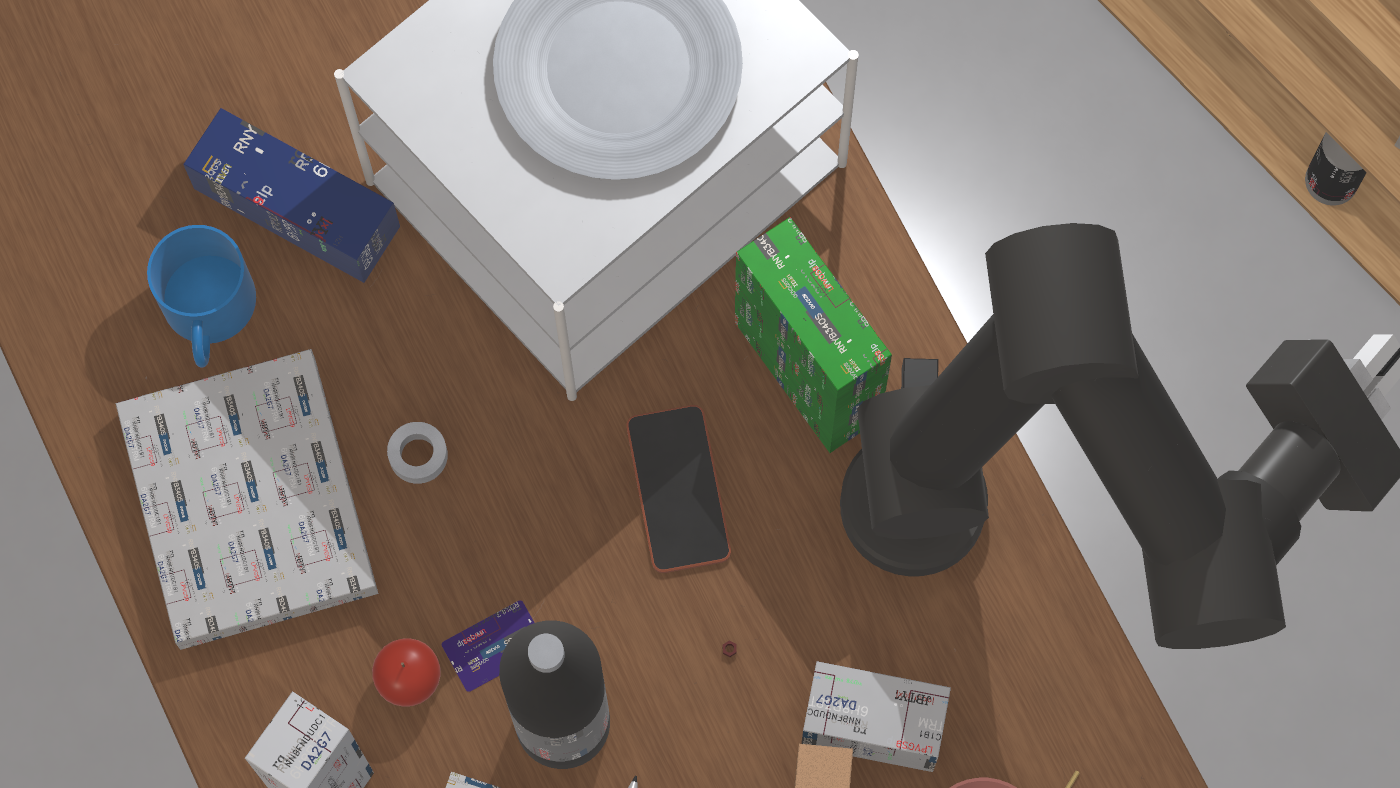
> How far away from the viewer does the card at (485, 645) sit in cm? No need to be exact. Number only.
300
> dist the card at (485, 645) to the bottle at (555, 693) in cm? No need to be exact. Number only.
29
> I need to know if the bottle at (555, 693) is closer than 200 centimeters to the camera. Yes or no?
no
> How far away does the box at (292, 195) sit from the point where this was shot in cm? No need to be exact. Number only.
306
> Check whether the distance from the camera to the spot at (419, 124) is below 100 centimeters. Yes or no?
no
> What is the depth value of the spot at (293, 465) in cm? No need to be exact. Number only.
302
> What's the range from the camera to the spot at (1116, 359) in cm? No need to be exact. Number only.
246
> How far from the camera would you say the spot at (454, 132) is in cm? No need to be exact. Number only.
286
